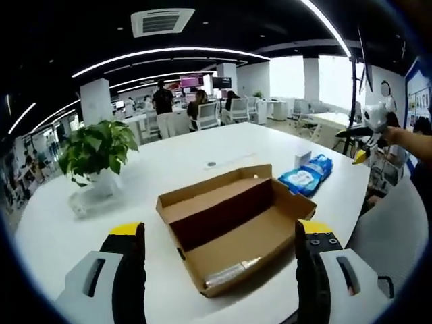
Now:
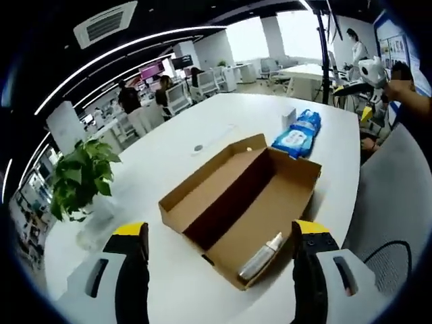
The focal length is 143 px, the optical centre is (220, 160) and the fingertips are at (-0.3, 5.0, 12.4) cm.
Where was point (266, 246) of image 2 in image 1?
[240, 265]
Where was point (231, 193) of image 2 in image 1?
[226, 207]
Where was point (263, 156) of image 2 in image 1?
[265, 185]
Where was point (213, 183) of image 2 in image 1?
[213, 195]
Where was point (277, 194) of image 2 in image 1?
[269, 222]
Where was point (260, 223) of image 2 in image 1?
[243, 243]
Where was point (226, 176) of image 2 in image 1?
[226, 193]
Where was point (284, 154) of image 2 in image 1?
[285, 187]
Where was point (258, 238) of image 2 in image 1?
[237, 256]
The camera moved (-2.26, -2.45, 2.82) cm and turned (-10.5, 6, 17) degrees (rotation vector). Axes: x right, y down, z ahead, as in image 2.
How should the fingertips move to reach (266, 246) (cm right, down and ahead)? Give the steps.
Match in image 1: (240, 265)
Lens distortion: too large to triangulate
Depth by eye ≈ 22.9 cm
Right of the camera ≈ 8.7 cm
Down from the camera ≈ 16.5 cm
From the fingertips = (right, down, depth) - fingertips = (8.7, 16.5, 22.9) - (-0.3, 5.0, 12.4) = (9.0, 11.5, 10.5) cm
Between the fingers? no
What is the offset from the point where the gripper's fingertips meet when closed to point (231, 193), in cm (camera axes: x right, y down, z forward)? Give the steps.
Match in image 1: (226, 207)
Lens distortion: too large to triangulate
Depth by eye ≈ 30.1 cm
Right of the camera = (x - centre x) · depth / focal length = (231 - 220) · 30.1 / 143 = 2.3 cm
Down from the camera = (y - centre y) · depth / focal length = (193 - 160) · 30.1 / 143 = 6.9 cm
From the fingertips = (right, down, depth) - fingertips = (2.3, 6.9, 30.1) - (-0.3, 5.0, 12.4) = (2.6, 1.9, 17.7) cm
Between the fingers? no
